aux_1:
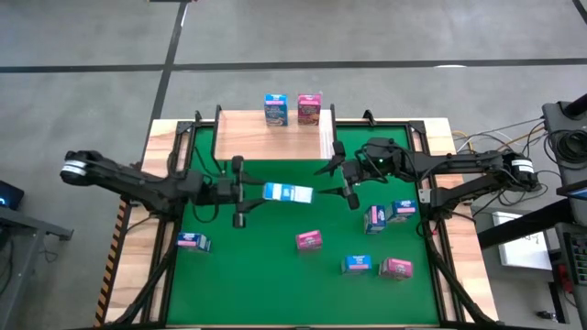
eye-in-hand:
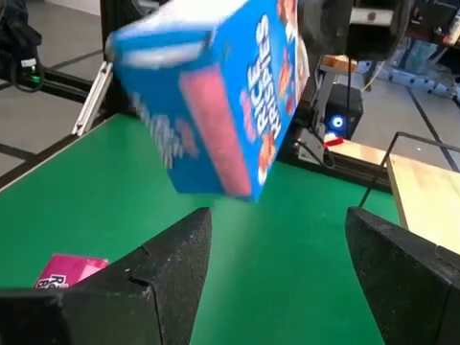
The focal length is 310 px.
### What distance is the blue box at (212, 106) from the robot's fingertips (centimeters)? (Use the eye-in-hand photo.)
about 5 centimeters

